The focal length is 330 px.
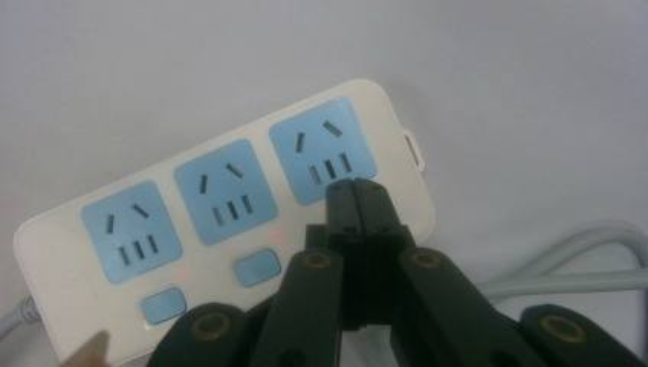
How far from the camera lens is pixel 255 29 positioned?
158 mm

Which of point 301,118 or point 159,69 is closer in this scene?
point 301,118

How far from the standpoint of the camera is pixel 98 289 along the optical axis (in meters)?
0.134

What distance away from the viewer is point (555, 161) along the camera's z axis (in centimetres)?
15.6

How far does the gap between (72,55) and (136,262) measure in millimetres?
109

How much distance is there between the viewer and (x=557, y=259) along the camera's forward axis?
0.500 feet

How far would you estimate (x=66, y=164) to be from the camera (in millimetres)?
163

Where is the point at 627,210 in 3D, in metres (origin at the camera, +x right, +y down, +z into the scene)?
(0.143, 0.013, 0.155)

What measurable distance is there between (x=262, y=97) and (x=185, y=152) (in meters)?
0.047

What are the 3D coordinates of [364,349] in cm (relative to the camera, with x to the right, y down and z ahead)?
(1.9, 7.7, 15.3)

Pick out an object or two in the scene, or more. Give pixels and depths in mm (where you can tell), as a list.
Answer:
- grey cable (569,283)
- power strip (222,230): 131 mm

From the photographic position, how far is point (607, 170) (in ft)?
0.510

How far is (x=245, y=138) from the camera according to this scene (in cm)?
13.1

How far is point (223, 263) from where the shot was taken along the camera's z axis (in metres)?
0.132

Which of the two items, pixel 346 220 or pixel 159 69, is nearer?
pixel 346 220

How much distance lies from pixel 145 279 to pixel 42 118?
10.2cm

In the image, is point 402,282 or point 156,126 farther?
point 156,126

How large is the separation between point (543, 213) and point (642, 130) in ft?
0.195
